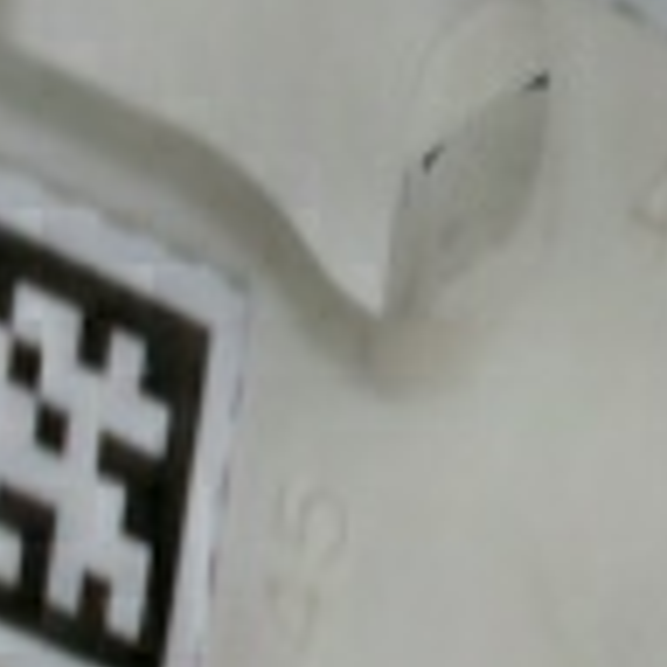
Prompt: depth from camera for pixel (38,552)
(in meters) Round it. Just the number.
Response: 0.10

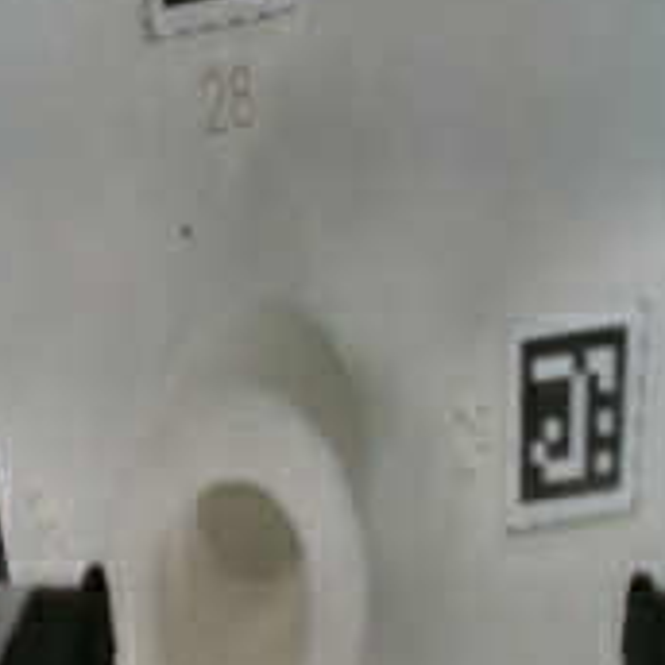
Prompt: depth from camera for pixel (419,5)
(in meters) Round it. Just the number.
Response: 0.11

